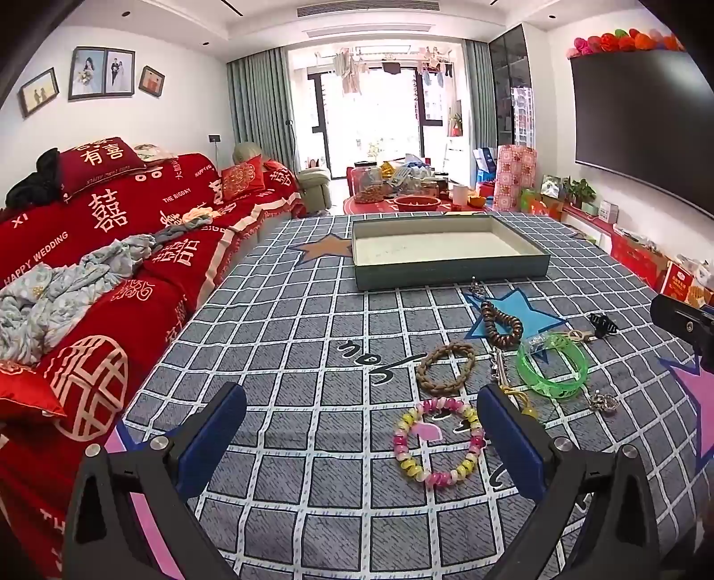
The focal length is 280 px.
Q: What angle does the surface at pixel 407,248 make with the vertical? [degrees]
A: ~88 degrees
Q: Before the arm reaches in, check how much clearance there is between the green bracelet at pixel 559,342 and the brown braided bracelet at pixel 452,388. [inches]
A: ~1.5 inches
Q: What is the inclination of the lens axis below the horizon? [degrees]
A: ~29 degrees
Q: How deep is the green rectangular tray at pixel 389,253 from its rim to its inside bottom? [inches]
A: ~1.1 inches
